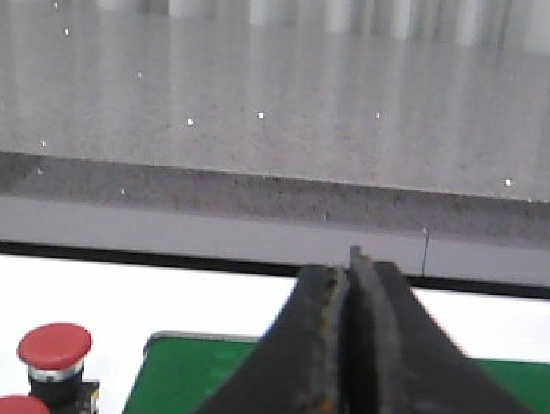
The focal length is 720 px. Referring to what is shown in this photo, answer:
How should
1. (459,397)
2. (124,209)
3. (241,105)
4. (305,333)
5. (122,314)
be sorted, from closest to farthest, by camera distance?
(459,397)
(305,333)
(122,314)
(124,209)
(241,105)

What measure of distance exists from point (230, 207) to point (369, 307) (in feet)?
1.666

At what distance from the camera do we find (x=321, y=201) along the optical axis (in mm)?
598

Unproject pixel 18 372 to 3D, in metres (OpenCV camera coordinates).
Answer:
(-0.168, 0.107, 0.510)

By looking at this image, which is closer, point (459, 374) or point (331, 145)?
point (459, 374)

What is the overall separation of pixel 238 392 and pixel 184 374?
332 millimetres

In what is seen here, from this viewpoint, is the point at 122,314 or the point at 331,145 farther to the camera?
the point at 331,145

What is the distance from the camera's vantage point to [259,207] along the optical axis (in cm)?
60.8

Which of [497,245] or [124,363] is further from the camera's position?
[497,245]

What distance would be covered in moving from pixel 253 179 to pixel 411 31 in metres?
0.600

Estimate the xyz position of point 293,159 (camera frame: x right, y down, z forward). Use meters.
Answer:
(0.016, -0.040, 0.620)

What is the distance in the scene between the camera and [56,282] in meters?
0.612

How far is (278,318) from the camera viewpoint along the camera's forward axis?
0.345ft

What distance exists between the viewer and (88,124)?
0.667 meters

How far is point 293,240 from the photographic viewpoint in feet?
2.045

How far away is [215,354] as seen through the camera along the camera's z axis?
419 millimetres

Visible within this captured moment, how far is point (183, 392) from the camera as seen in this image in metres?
0.392

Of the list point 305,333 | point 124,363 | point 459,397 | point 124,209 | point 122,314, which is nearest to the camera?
point 459,397

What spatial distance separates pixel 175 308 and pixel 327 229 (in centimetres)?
13.8

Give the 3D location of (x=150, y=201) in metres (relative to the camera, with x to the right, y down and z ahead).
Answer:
(-0.103, -0.006, 0.618)

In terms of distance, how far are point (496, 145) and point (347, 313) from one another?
1.986ft

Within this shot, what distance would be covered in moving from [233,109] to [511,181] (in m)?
0.286

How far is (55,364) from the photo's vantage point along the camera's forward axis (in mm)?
404
